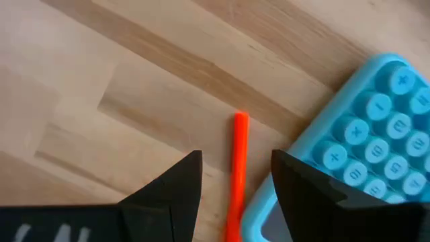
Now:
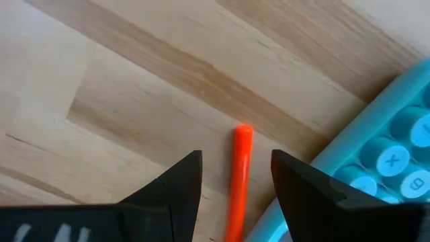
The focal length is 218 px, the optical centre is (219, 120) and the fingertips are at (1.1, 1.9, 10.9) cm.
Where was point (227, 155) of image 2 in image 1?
[228, 137]
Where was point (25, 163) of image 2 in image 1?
[62, 150]
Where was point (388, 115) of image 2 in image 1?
[350, 100]
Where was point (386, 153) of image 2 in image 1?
[351, 125]
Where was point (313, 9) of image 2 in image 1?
[290, 21]
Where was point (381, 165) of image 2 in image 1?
[348, 136]
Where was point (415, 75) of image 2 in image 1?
[368, 68]
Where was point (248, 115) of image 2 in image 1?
[243, 103]
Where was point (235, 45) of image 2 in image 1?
[232, 48]
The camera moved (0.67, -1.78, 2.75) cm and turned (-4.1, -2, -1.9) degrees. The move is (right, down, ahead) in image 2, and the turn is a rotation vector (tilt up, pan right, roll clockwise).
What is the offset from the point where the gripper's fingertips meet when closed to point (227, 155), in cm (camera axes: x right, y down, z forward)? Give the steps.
In image 1: (228, 137)
Lens distortion: small
With the camera's turn undone = (228, 137) rotated by (4.1, 2, 1.9) degrees = (235, 122)
Shift in y = 122 - 155 = -33 px
Pixels from centre = 122 - 120 = 2 px
Depth = (focal length * move down - pixels from centre * move ahead) / shift = (218 * (-1.78) - 2 * 2.75) / (-33) = (-388.04 - 5.5) / (-33) = -393.54 / (-33) = 11.9 cm
Right of the camera = (x - centre x) * depth / focal length = (227 - 219) * 11.9 / 218 = 0.4 cm
Down from the camera = (y - centre y) * depth / focal length = (155 - 120) * 11.9 / 218 = 1.9 cm
Offset = (right, down, depth) - fingertips = (0.4, 1.9, 11.9) - (1.1, 1.9, 10.9) = (-0.7, 0.0, 1.0) cm
If I closed now, would that point be between the fingertips? maybe
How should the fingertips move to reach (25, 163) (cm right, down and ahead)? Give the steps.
In image 1: (62, 150)
Lens distortion: small
With the camera's turn undone = (62, 150) rotated by (4.1, 2, 1.9) degrees = (74, 129)
Shift in x = 74 - 25 = 49 px
Pixels from centre = 74 - 219 = -145 px
Depth = (focal length * move right - pixels from centre * move ahead) / shift = (218 * 0.67 - (-145) * 2.75) / 49 = (146.06 - (-398.75)) / 49 = 544.81 / 49 = 11.1 cm
Right of the camera = (x - centre x) * depth / focal length = (25 - 219) * 11.1 / 218 = -9.9 cm
Down from the camera = (y - centre y) * depth / focal length = (163 - 120) * 11.1 / 218 = 2.2 cm
Offset = (right, down, depth) - fingertips = (-9.9, 2.2, 11.1) - (1.1, 1.9, 10.9) = (-11.0, 0.3, 0.2) cm
If I closed now, would that point be between the fingertips? no
